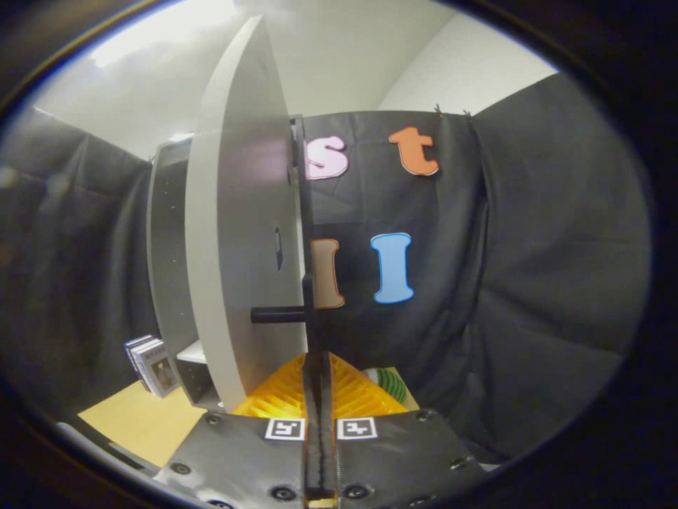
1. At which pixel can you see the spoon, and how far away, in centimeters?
I don't see a spoon.
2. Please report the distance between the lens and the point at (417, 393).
Close to 95.7 cm.
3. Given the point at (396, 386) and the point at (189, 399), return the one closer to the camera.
It's the point at (189, 399).
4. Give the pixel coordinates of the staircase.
I can't find the staircase in this picture.
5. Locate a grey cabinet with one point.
(169, 262)
